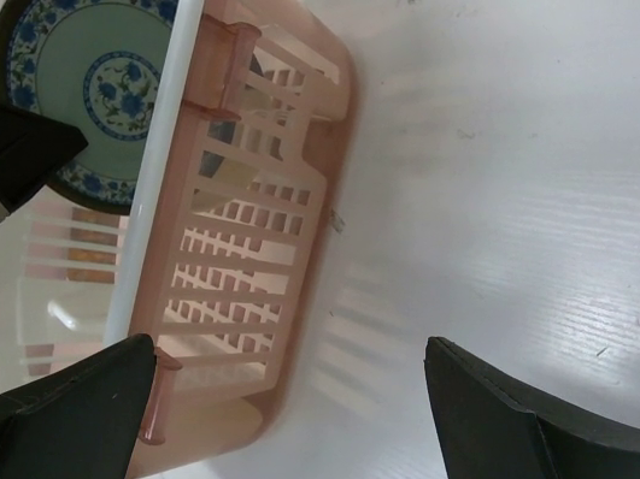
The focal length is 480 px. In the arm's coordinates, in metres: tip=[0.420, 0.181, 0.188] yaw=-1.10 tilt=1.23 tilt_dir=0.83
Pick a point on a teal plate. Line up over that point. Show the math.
Teal plate: at (80, 63)
Spot straight below the gripper: (506, 363)
Gap right in the picture ≈ -0.162 m
Gap up in the picture ≈ 0.177 m
Picture right, in the arm's axes = (cos(yaw), sin(yaw)) = (cos(-1.10), sin(-1.10)) = (0.454, -0.891)
Picture up, in the arm's axes = (-sin(yaw), cos(yaw)) = (0.891, 0.454)
Move = gap right × picture right + gap up × picture up = -0.162 × (0.454, -0.891) + 0.177 × (0.891, 0.454) = (0.084, 0.225) m
Goal = tip + move = (0.420, 0.181) + (0.084, 0.225) = (0.504, 0.406) m
Distance to move = √(0.084² + 0.225²) = 0.240 m
Lined up before moving (within 0.02 m)? 0.240 ≥ 0.02, so no
